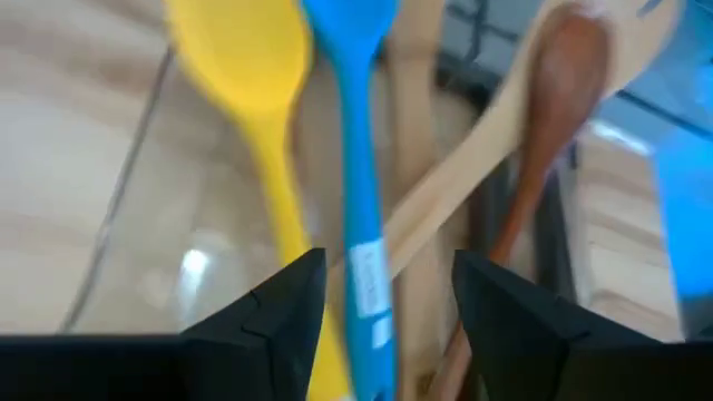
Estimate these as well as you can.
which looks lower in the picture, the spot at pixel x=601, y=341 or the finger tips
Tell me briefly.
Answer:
The spot at pixel x=601, y=341 is lower in the picture.
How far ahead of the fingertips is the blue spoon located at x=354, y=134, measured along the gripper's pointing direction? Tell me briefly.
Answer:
Looks like 4.0 cm.
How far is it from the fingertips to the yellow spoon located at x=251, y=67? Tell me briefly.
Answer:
roughly 7.9 cm
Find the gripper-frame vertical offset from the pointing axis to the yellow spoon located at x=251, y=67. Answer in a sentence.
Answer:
The gripper should go 5.5 cm up.
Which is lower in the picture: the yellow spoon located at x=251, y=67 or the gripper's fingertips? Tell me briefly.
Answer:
The gripper's fingertips are lower in the picture.
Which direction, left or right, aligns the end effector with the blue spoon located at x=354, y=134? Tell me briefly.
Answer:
Going by the photo, left.
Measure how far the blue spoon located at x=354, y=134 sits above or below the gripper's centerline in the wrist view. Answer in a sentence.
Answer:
Offset is 3.2 cm up.
